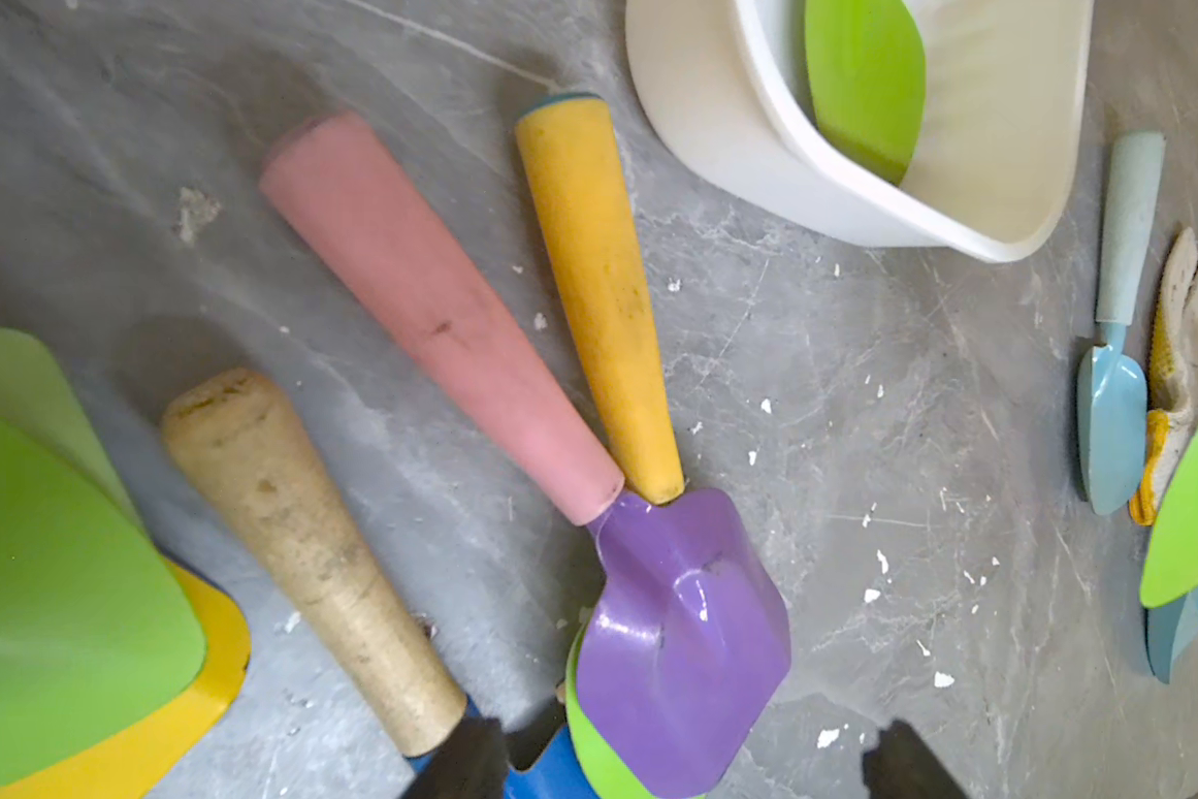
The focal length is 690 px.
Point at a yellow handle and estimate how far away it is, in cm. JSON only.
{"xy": [567, 138], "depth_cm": 17.1}
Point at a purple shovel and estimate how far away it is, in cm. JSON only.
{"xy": [690, 625], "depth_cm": 18.7}
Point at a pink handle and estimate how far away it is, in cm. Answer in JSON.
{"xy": [340, 190], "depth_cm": 14.0}
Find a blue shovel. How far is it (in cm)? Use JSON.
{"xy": [1110, 375], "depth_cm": 39.2}
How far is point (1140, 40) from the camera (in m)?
0.432
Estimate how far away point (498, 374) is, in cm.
15.4
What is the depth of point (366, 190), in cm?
14.2
